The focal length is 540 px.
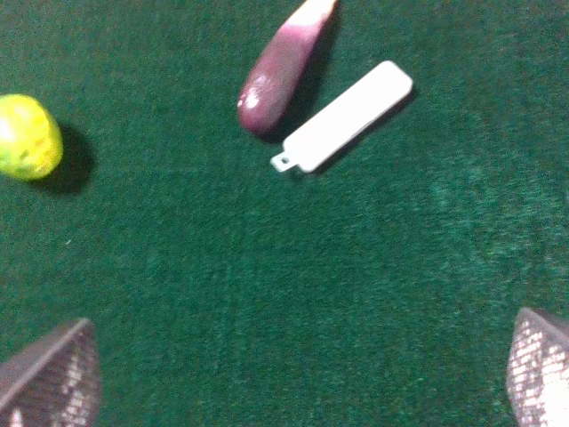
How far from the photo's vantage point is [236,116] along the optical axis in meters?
0.52

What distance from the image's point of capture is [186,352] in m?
0.44

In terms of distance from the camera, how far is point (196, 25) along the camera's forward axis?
553 mm

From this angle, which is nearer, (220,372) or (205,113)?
(220,372)

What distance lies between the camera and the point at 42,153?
47.5 centimetres

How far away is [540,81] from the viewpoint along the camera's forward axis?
1.653 feet

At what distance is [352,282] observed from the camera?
0.45 m

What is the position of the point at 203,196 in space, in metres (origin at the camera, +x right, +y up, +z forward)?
(-0.076, 0.016, 0.491)

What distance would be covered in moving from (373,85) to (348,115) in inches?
1.49

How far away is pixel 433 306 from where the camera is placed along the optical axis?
444 mm

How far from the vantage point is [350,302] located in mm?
449

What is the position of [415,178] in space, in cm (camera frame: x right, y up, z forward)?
(11.5, 3.2, 48.2)

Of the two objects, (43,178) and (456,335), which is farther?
(43,178)

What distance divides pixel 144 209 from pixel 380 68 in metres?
0.25

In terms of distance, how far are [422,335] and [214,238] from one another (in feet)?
0.63

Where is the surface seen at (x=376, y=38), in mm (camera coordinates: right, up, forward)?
(88, 171, 531)

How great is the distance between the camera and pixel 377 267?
18.01 inches

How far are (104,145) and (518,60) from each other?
0.40 m

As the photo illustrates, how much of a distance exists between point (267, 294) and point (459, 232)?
0.17 meters

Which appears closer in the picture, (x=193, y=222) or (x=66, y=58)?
(x=193, y=222)
